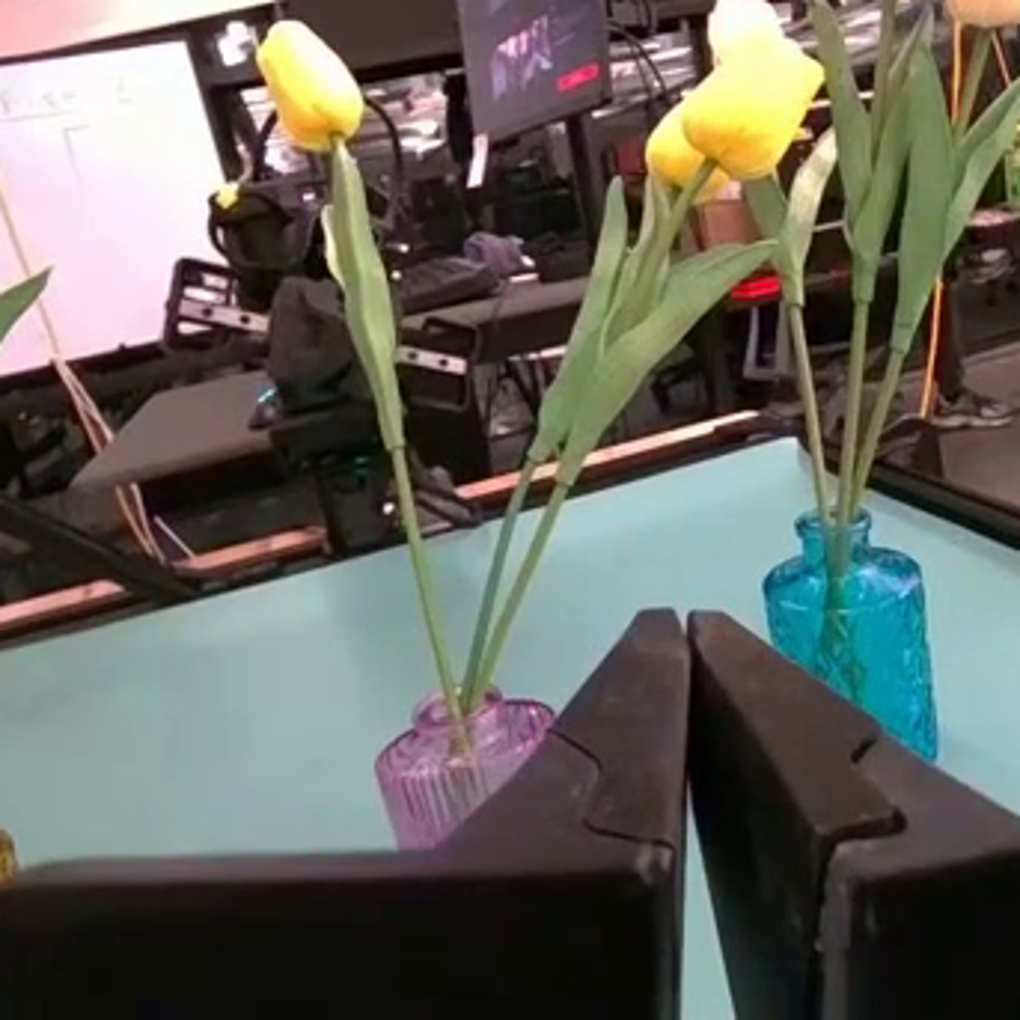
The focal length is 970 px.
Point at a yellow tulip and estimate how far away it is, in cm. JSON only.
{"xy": [301, 66], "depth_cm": 34.2}
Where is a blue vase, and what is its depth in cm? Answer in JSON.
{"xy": [849, 628], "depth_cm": 37.3}
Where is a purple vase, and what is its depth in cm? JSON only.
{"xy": [441, 780], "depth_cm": 33.9}
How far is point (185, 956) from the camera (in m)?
0.035
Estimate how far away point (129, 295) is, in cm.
309.2
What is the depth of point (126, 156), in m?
2.999
